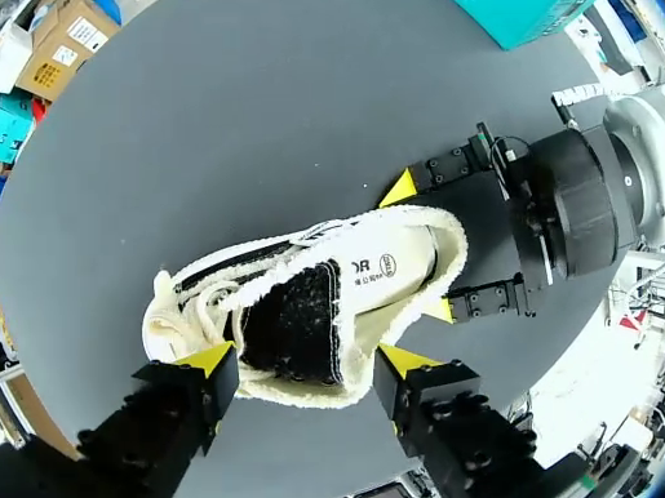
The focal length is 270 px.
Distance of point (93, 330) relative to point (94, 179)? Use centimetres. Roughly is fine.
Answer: 18
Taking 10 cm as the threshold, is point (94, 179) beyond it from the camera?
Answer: Yes
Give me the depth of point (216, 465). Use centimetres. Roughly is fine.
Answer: 23
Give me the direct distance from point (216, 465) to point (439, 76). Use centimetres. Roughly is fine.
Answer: 49
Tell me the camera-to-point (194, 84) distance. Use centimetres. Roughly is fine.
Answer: 21
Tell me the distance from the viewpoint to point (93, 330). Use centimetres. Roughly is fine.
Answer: 22
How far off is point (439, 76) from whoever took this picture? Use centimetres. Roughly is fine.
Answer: 21
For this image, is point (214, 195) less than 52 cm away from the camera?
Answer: Yes
